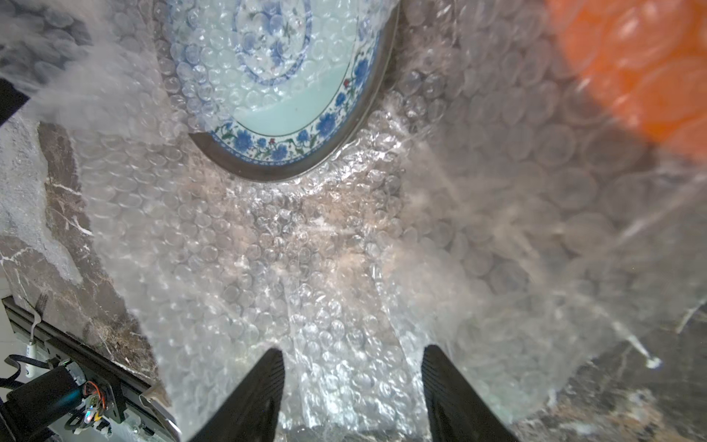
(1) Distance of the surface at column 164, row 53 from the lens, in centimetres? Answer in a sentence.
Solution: Measured from the camera, the surface at column 164, row 53 is 17.6 cm away.
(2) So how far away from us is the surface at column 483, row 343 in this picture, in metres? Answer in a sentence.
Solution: Relative to the camera, the surface at column 483, row 343 sits at a depth of 0.131 m.
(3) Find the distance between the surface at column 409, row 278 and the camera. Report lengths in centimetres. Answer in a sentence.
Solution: The surface at column 409, row 278 lies at roughly 14.0 cm from the camera.
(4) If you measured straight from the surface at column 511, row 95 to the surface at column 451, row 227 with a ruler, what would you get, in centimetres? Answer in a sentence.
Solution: The distance from the surface at column 511, row 95 to the surface at column 451, row 227 is 5.9 cm.
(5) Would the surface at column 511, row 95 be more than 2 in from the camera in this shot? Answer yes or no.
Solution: yes
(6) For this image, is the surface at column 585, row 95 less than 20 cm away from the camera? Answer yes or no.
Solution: yes
